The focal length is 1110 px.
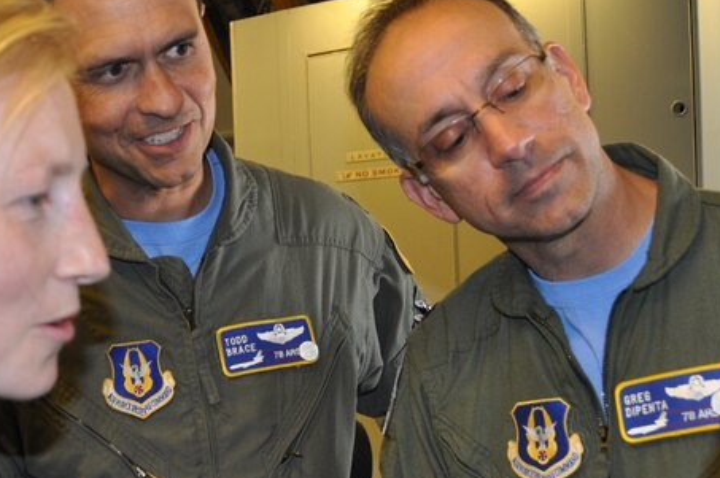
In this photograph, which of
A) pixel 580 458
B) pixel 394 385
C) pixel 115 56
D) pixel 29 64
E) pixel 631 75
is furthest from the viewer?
pixel 631 75

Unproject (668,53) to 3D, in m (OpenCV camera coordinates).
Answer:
(1.03, -0.62, 3.85)

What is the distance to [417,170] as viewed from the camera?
182 centimetres

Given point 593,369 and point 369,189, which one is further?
point 369,189

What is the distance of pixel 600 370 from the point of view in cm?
161

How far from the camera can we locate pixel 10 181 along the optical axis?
1063mm

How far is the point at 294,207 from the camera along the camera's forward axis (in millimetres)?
2073

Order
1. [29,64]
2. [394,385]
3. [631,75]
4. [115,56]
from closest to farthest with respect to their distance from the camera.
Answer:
[29,64]
[115,56]
[394,385]
[631,75]

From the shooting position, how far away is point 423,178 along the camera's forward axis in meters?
1.82

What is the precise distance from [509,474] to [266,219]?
69 centimetres

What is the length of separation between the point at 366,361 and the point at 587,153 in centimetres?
64

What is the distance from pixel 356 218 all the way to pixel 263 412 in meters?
0.46

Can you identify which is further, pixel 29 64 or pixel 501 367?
pixel 501 367

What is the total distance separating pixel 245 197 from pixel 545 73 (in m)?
0.58

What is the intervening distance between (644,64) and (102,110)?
2511 mm

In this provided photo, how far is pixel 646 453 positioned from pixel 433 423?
13.0 inches

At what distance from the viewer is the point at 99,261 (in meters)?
1.14

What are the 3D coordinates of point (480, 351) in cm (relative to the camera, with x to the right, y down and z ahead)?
(18, 17, 169)

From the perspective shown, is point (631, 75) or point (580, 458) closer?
point (580, 458)

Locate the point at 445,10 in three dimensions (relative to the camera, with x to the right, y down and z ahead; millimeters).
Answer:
(133, -357, 1780)

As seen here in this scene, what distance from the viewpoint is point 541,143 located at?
1655mm

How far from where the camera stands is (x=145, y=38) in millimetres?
1838

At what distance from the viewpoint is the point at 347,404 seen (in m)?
2.00
